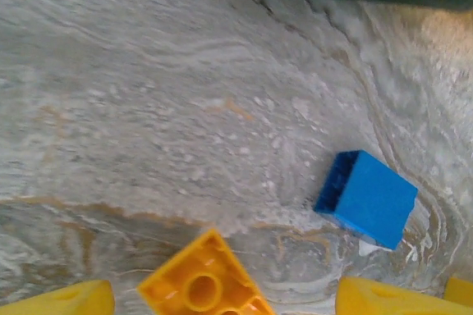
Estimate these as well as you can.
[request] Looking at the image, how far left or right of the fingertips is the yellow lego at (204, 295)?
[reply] Something like 0.6 centimetres to the left.
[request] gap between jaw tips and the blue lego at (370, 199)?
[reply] Around 8.4 centimetres to the blue lego at (370, 199).
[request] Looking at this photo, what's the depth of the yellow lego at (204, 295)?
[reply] 11.0 centimetres, roughly.
